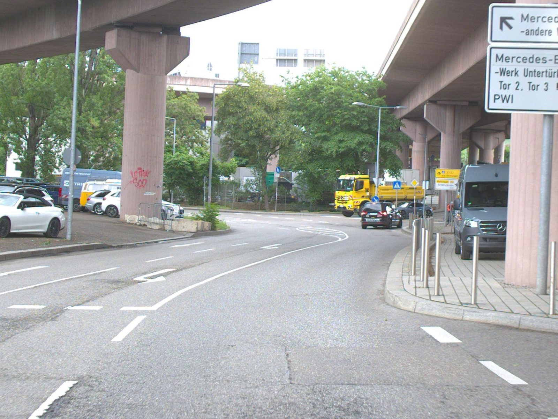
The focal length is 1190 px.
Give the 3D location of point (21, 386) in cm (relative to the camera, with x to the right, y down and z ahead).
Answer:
(-212, 145, 982)

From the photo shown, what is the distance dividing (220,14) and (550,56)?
1460 inches

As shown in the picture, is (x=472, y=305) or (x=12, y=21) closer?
(x=472, y=305)

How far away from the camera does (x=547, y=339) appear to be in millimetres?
13777

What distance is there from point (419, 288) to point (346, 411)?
10.6m

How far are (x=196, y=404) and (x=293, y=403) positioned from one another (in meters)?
0.74

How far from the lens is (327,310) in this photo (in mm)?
17171

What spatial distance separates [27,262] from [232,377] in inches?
765

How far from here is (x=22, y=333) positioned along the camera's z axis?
13860 mm

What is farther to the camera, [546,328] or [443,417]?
[546,328]

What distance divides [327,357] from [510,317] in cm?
373

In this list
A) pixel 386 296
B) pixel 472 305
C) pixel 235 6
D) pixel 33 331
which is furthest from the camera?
pixel 235 6

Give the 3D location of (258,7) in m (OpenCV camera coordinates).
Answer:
(-0.89, -8.63, 51.35)

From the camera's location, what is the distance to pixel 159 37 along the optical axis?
57198 mm

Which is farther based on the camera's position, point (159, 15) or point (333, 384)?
point (159, 15)

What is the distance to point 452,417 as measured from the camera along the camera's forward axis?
8.65m

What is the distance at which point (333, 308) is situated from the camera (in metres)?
17.6

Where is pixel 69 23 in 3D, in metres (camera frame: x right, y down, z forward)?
(-11.12, -9.79, 63.23)

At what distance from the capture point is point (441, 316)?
15.9 metres

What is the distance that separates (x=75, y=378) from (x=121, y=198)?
175ft

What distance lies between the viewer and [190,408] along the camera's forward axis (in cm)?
889

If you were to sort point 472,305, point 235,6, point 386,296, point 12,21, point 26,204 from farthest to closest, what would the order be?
1. point 12,21
2. point 235,6
3. point 26,204
4. point 386,296
5. point 472,305

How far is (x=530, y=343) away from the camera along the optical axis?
1339cm
